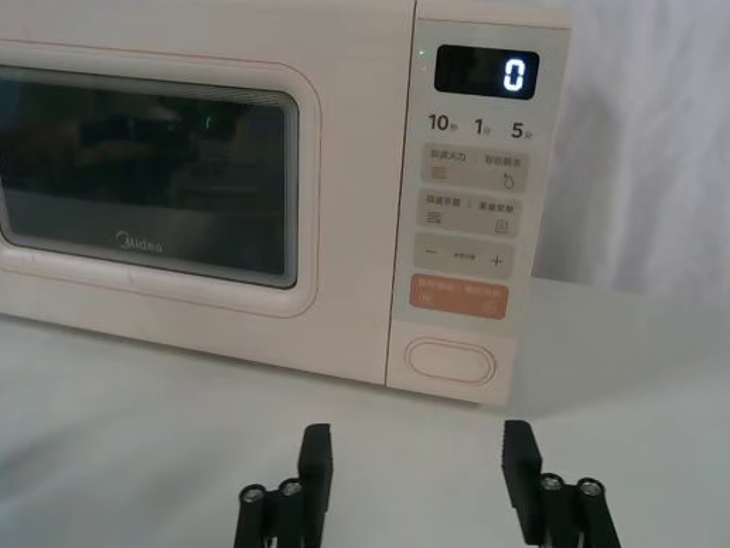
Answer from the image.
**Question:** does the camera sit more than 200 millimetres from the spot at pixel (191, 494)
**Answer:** Yes.

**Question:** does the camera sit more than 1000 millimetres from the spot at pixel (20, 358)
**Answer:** No.

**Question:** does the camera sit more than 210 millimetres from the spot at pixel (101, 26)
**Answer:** Yes.

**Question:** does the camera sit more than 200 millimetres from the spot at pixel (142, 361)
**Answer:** Yes.

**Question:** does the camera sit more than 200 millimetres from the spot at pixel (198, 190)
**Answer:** Yes.

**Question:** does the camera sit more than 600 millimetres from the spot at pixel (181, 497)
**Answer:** No.

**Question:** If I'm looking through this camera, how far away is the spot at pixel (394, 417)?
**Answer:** Around 372 millimetres.

